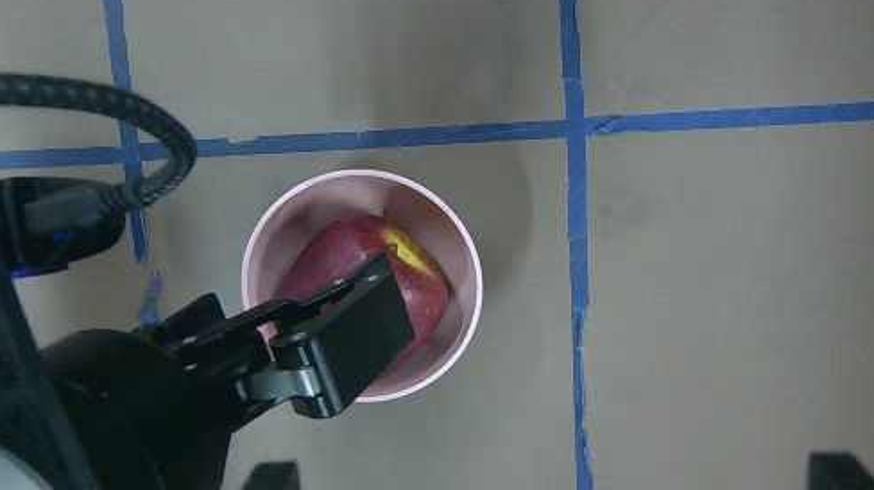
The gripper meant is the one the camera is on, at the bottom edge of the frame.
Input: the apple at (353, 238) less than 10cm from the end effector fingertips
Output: No
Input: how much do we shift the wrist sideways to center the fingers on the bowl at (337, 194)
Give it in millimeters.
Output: Left by 91mm
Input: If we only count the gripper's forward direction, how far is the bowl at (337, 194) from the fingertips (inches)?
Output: Approximately 10.7in
